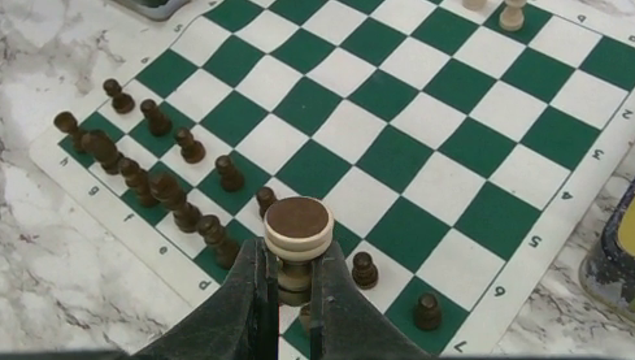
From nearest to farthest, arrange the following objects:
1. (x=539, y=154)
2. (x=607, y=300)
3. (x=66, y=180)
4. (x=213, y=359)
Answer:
(x=213, y=359)
(x=607, y=300)
(x=539, y=154)
(x=66, y=180)

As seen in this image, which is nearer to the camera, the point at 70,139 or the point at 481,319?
the point at 481,319

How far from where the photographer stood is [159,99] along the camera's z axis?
416 millimetres

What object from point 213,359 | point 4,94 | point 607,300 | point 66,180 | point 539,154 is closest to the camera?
point 213,359

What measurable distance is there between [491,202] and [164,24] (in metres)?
0.294

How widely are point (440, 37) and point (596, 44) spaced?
0.106 metres

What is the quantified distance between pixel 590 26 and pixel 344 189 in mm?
213

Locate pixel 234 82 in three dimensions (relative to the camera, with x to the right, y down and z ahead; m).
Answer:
(-0.061, -0.071, 0.413)

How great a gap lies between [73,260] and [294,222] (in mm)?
278

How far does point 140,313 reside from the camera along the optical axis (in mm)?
334

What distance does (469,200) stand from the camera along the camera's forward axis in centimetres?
33.8

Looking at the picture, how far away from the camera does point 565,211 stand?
0.326m

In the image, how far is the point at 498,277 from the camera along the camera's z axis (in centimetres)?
31.3

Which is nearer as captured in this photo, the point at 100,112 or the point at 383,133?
the point at 383,133

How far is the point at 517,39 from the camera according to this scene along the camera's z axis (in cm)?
39.7

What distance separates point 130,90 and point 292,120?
0.131m

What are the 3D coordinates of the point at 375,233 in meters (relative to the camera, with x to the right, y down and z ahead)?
(0.035, 0.032, 0.337)

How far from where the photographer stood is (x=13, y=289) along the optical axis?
35.4cm

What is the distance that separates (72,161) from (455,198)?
0.264 meters

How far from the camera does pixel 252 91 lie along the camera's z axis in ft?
1.333

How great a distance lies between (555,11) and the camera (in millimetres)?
406

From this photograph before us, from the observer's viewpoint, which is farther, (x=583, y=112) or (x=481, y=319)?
(x=583, y=112)

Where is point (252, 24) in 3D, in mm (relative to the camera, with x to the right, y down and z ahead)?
(-51, -122, 440)
